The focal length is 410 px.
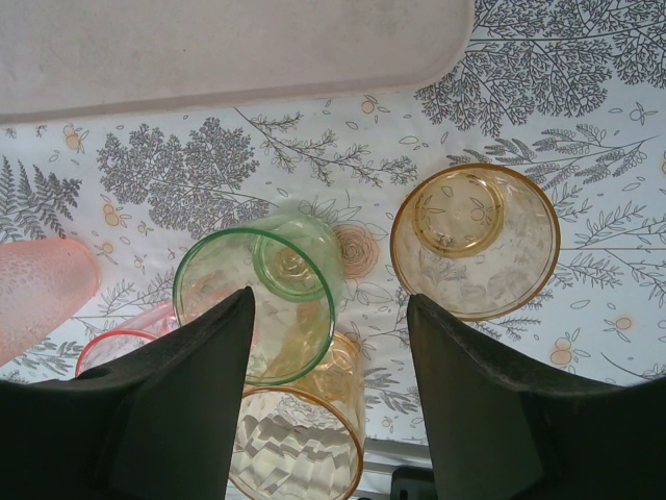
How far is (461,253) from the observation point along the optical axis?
259mm

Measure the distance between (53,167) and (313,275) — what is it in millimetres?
209

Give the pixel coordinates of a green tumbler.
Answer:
[261,292]

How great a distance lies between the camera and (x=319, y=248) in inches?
8.29

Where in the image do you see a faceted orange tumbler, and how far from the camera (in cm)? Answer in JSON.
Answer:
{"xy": [302, 442], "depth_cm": 27.9}

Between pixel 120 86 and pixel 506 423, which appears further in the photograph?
pixel 120 86

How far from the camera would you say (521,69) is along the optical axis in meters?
0.227

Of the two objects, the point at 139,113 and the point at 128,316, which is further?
the point at 128,316

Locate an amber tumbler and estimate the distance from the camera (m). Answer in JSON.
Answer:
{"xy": [476, 240], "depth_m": 0.256}

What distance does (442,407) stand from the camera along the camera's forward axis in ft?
0.333

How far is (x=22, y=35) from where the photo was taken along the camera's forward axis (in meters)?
0.271

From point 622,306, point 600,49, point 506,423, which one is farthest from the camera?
point 622,306

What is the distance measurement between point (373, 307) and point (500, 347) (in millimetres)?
192

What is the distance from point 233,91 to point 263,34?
0.038 metres

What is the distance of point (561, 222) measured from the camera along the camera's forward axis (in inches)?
9.69

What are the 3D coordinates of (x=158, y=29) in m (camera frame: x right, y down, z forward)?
(-0.110, -0.137, 0.254)

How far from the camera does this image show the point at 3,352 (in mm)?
234

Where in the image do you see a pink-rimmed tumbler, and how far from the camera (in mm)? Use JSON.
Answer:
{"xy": [109, 348], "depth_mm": 222}

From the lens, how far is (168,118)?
0.272 metres

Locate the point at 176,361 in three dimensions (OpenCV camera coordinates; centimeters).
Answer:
(-3.2, 2.3, 8.3)

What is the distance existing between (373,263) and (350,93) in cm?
10.8

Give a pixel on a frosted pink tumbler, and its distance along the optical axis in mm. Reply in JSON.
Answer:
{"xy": [37, 307], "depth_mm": 254}
